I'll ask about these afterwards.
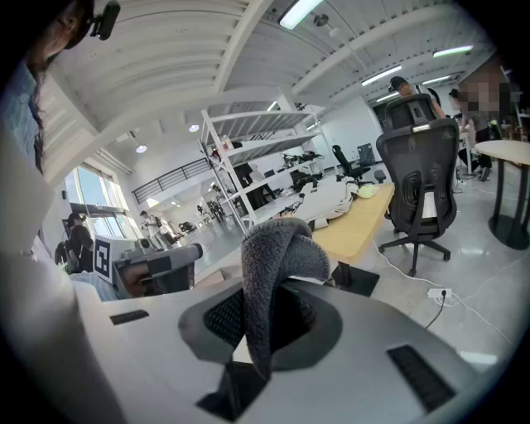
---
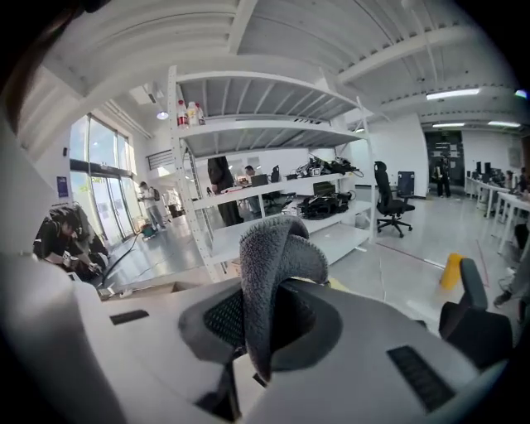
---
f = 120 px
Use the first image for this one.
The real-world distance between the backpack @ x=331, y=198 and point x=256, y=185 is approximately 0.90 m.
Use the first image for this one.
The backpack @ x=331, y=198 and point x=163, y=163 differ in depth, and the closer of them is the backpack @ x=331, y=198.
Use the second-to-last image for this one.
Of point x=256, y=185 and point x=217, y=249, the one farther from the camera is point x=217, y=249.
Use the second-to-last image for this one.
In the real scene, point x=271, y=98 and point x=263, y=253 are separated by 3.37 m, point to point.
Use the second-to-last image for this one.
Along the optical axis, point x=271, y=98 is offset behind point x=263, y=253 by 2.11 m.
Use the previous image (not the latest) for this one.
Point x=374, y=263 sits 0.88 m from the camera.
